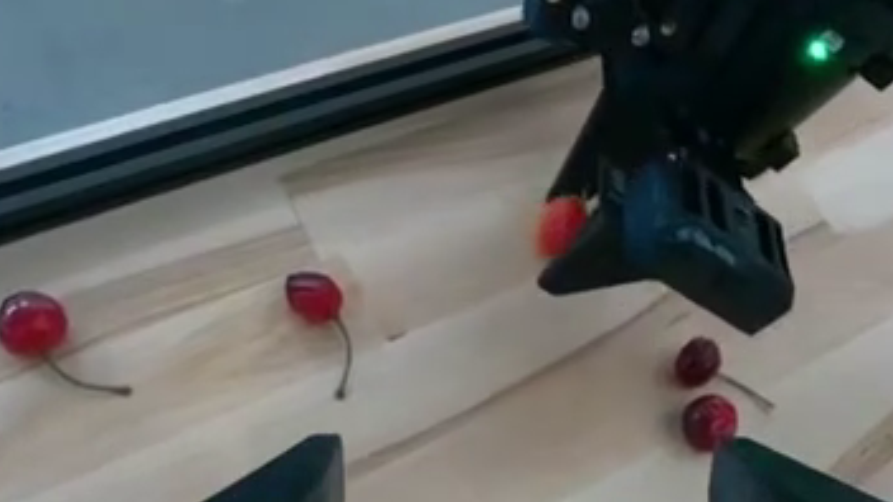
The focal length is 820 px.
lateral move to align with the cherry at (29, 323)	6.3 inches to the left
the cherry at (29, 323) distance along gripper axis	6.9 inches
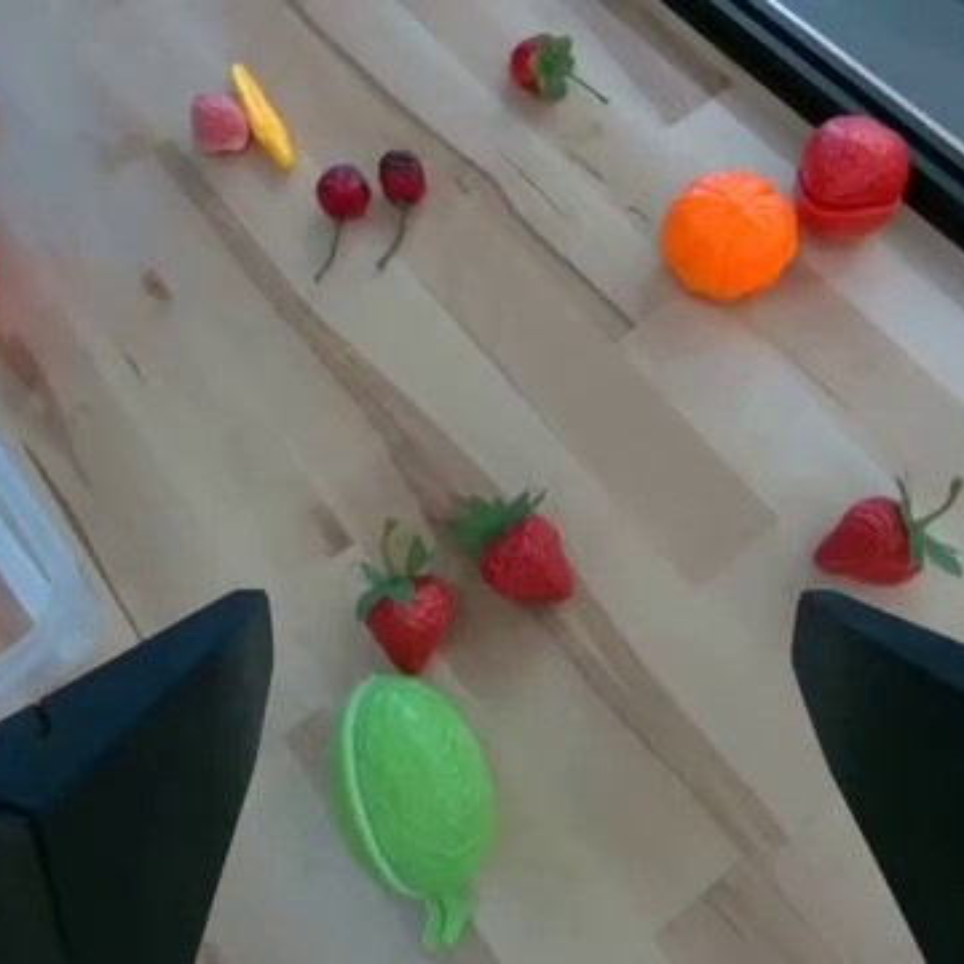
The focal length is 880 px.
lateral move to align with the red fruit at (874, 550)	5.0 inches to the right
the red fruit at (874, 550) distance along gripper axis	6.9 inches
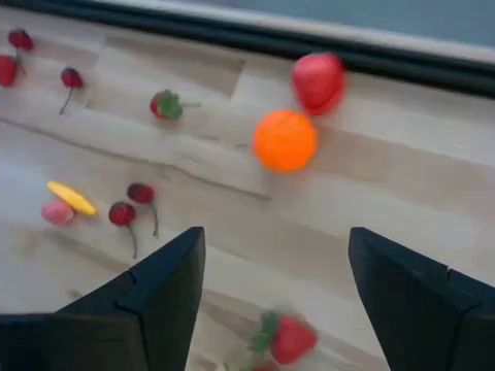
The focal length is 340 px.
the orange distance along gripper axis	6.4 inches
